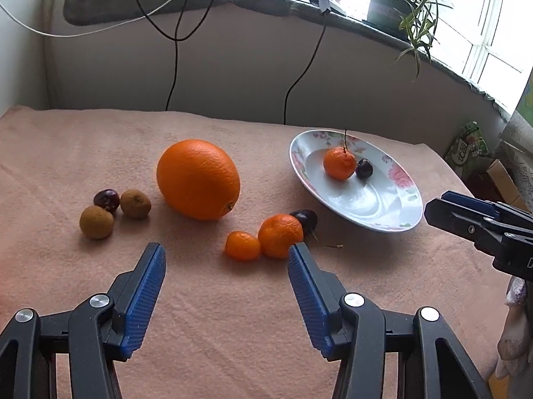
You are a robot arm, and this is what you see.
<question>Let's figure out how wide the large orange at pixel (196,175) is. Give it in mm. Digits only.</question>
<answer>72</answer>
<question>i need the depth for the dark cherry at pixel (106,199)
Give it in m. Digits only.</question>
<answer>0.216</answer>
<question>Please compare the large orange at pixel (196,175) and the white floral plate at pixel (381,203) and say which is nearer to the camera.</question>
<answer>large orange</answer>
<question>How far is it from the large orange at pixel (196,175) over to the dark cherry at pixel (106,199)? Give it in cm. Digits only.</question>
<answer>8.4</answer>
